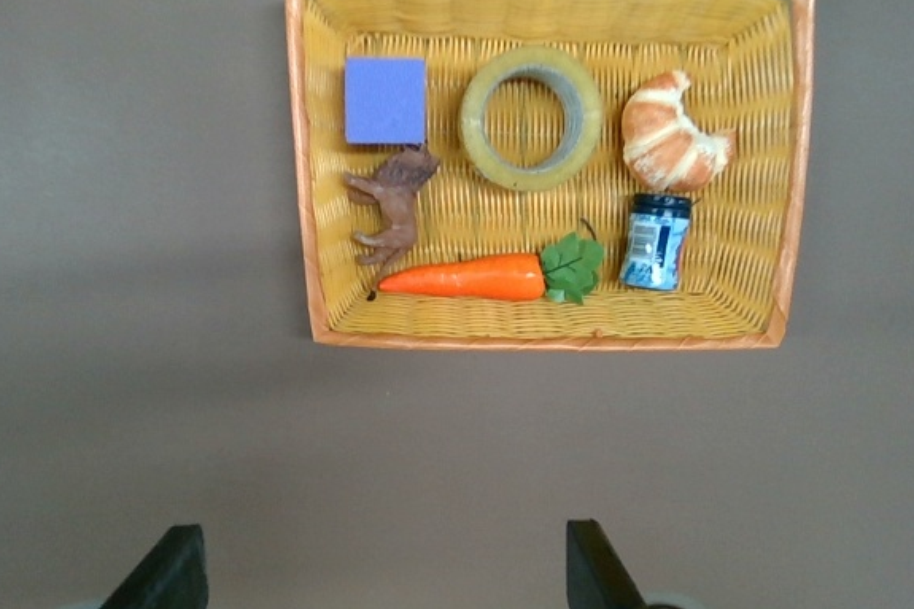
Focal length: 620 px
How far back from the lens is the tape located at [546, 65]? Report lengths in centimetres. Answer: approximately 46.6 centimetres
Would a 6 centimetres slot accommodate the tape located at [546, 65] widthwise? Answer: no
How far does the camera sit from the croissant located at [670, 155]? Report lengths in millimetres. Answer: approximately 483 millimetres
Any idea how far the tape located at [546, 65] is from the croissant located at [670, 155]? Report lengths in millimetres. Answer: approximately 120 millimetres
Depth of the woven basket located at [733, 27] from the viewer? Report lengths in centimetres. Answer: approximately 48.1 centimetres
